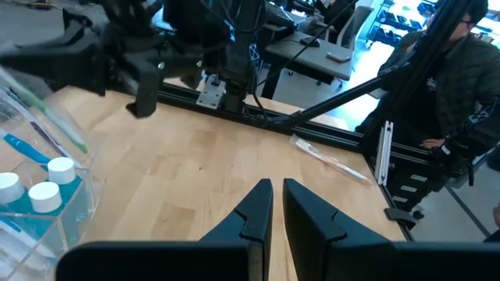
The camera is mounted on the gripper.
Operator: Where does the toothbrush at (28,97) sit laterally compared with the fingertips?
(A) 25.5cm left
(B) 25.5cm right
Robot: A
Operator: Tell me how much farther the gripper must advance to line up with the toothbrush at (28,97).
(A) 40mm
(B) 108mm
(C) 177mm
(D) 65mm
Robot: C
